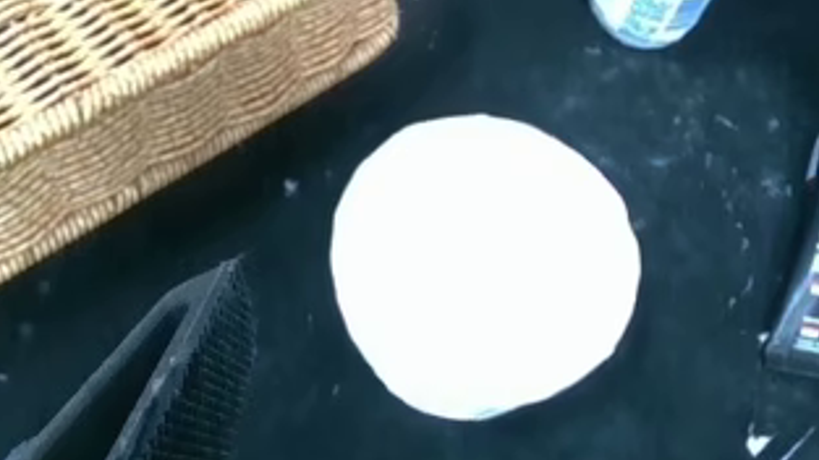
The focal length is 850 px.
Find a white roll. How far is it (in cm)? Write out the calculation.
Pixel: (485, 244)
Endpoints: (340, 308), (625, 213)
Span in pixels = sqrt((625 - 340)^2 + (308 - 213)^2) = 300 px
Physical span ≈ 10.4 cm
Depth = focal length * physical span / span in pixels = 850 * 10.4 / 300 = 29.5 cm
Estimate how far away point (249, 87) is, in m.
0.29
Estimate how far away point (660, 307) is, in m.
0.33
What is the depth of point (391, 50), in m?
0.34
